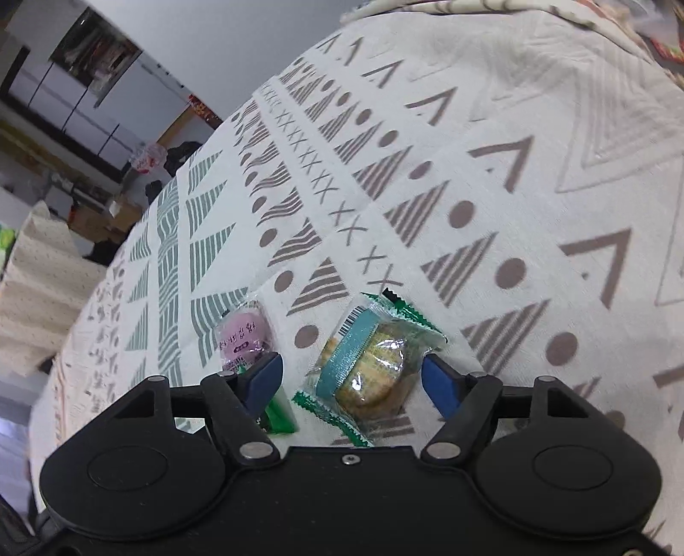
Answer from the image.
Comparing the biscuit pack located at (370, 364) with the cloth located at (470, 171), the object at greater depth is the cloth.
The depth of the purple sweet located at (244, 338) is 0.209 m.
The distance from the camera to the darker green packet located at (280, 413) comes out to 0.181 m.
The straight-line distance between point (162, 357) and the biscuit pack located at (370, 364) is 0.255 m.
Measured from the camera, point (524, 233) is 0.151 m away.
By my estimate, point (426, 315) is 0.168 m from the camera.
